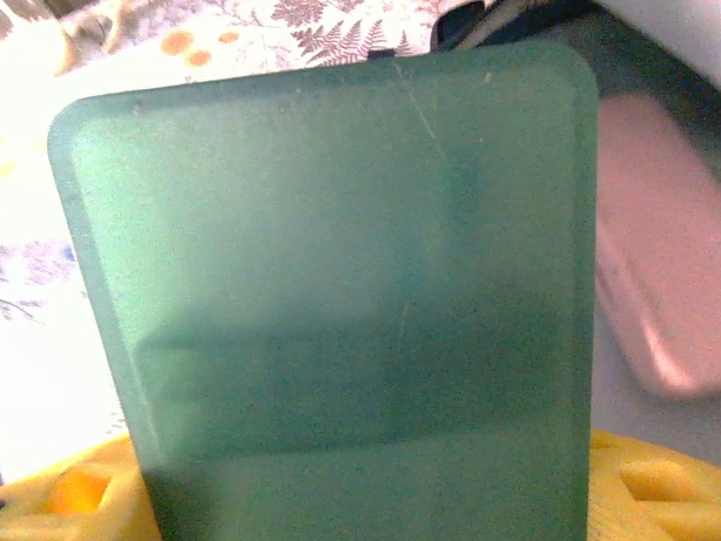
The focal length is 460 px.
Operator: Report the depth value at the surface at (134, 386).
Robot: approximately 2.5in
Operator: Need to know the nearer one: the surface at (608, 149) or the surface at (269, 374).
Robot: the surface at (269, 374)
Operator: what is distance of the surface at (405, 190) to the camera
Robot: approximately 2.2in
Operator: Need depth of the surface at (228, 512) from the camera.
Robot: approximately 2.4in
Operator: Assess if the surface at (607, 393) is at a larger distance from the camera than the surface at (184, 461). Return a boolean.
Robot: true
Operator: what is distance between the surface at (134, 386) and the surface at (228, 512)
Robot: approximately 0.9in
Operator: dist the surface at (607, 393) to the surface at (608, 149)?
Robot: approximately 5.6in
